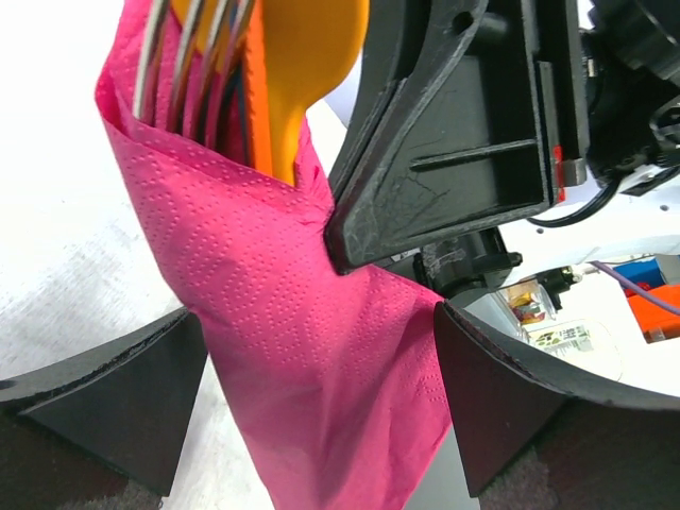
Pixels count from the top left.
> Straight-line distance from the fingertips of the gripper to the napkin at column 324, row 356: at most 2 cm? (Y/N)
N.
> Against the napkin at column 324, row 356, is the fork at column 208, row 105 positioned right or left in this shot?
left
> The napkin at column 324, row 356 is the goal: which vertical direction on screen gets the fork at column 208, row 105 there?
down
